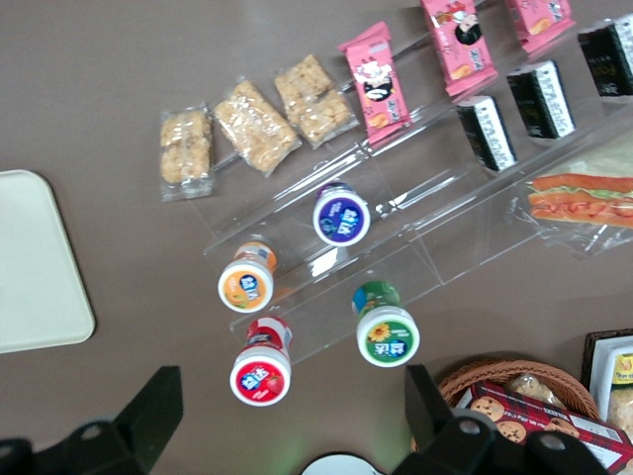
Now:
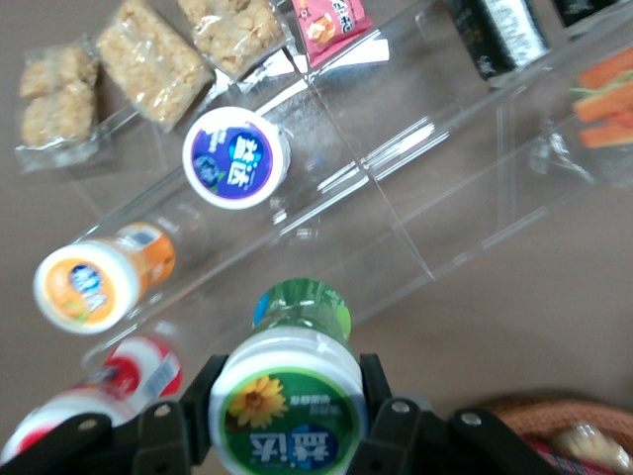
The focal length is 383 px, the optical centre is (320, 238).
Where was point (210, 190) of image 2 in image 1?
[327, 236]
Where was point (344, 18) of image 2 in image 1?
[394, 114]
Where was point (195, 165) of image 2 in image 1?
[320, 222]
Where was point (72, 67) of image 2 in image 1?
[199, 128]
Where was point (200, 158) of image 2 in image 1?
[323, 219]
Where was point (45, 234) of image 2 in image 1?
[160, 237]
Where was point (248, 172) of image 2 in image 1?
[350, 228]
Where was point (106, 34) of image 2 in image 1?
[223, 104]
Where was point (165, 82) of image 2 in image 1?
[268, 145]
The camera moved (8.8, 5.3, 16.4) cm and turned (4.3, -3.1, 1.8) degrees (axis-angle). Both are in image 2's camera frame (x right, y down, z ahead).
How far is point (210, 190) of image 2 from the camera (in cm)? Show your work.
In image 1: (327, 236)
Lens distortion: small
Corrected for the turn = (327, 236) rotated by (-4.3, 3.1, -1.8) degrees = (348, 264)
Parallax in x = 348 − 210 = 138 px
Pixels from centre = 348 − 320 = 28 px
Depth = (focal length × move right − pixels from centre × move ahead) / parallax = (383 × 8.8 − 28 × 16.4) / 138 = (3370.4 − 459.2) / 138 = 2911.2 / 138 = 21.1 cm
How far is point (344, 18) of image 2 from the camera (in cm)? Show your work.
In image 1: (394, 114)
Lens distortion: small
Corrected for the turn = (394, 114) rotated by (-4.3, 3.1, -1.8) degrees = (410, 141)
Parallax in y = 141 − 18 = 123 px
Pixels from centre = 141 − 238 = -97 px
Depth = (focal length × move down − pixels from centre × move ahead) / parallax = (383 × 5.3 − (-97) × 16.4) / 123 = (2029.9 − (-1590.8)) / 123 = 3620.7 / 123 = 29.4 cm
